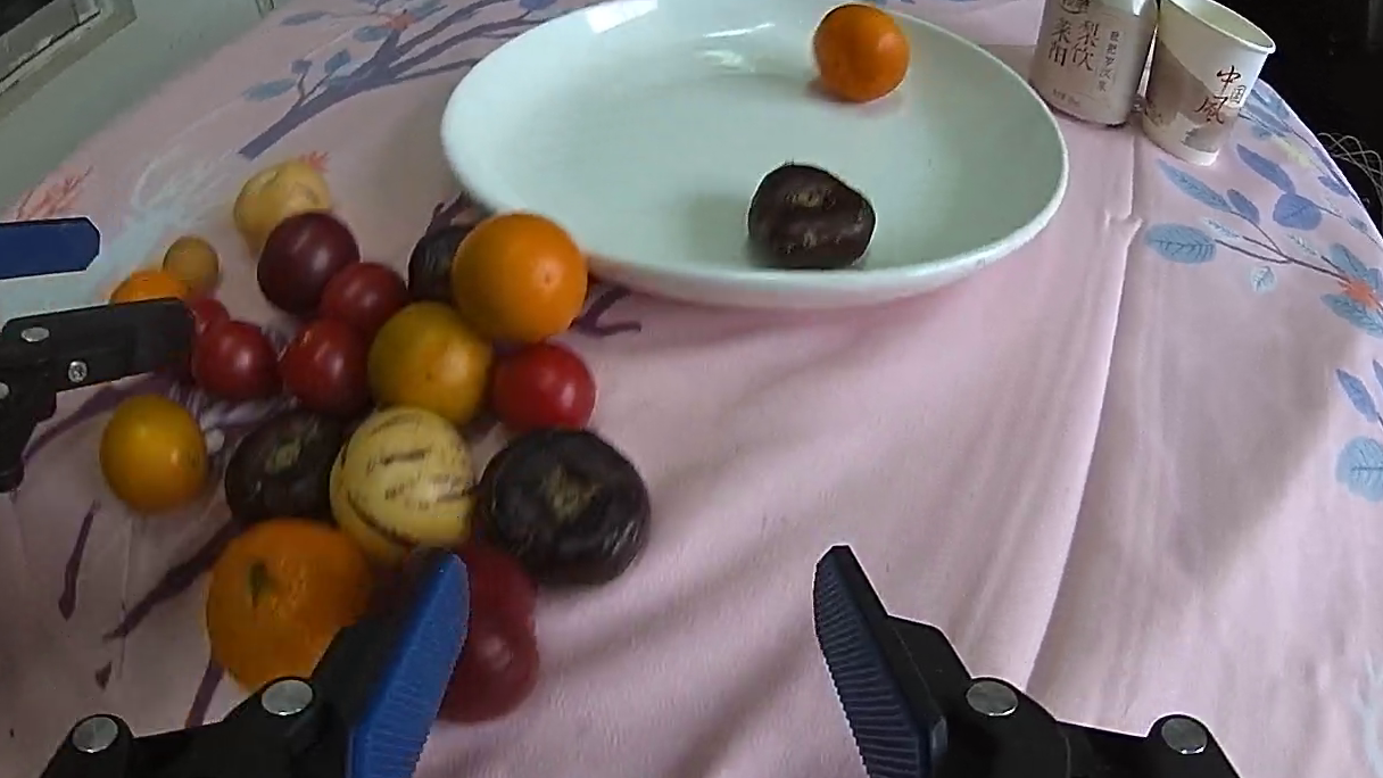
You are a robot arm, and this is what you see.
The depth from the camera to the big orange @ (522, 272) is 17.4 cm.
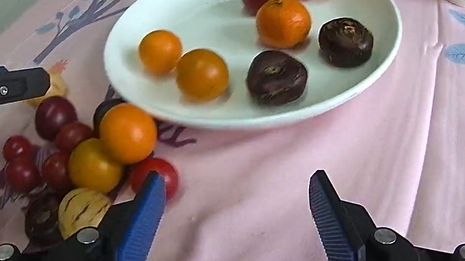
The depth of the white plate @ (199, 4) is 32.5 cm.
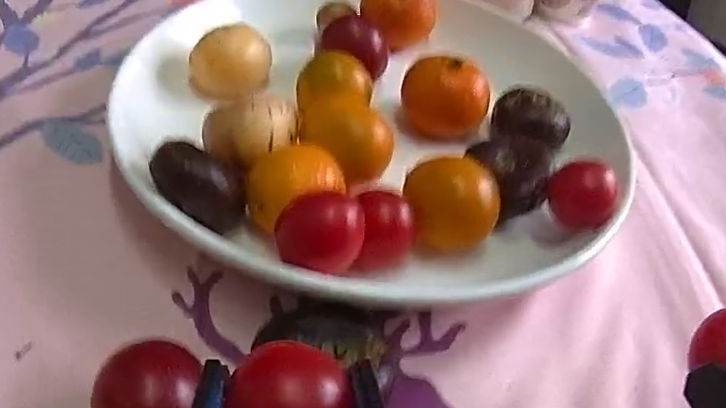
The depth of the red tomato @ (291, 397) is 11.3 cm.
